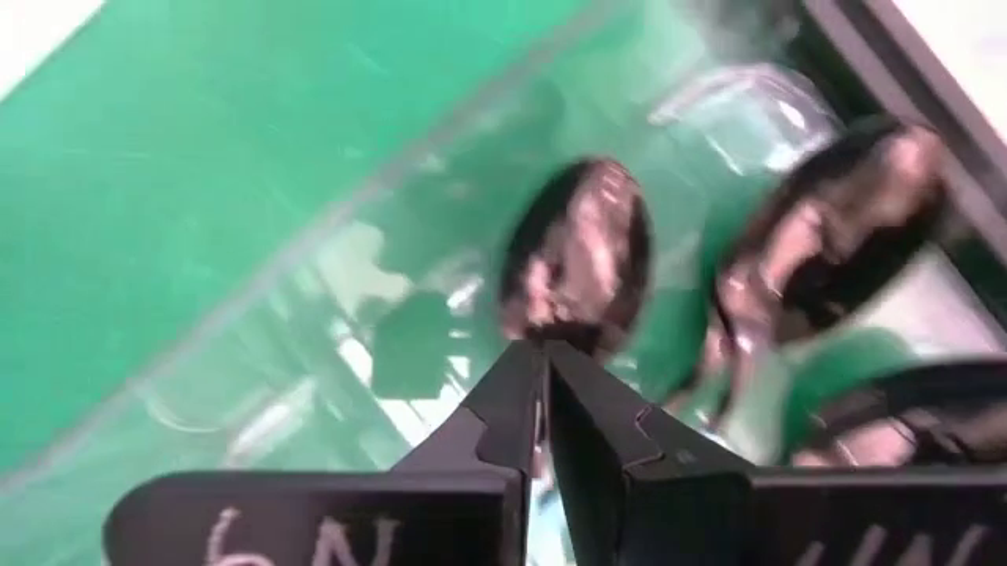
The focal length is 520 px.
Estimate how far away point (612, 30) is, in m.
0.158
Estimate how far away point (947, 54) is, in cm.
14.5
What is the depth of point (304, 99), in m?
0.163
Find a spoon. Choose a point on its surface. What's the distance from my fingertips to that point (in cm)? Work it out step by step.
Where the fingertips would meet: pixel (550, 368), depth ~ 10.9 cm
Spoon: pixel (578, 272), depth ~ 12.7 cm
Ahead = object depth - fingertip depth = 12.7 - 10.9 = 1.8 cm
Right of the fingertips ~ 0.9 cm
Down from the fingertips ~ -2.1 cm
Straight-line distance = sqrt(ahead**2 + right**2 + down**2) = sqrt(1.8**2 + 0.9**2 + (-2.1)**2) = 2.9 cm
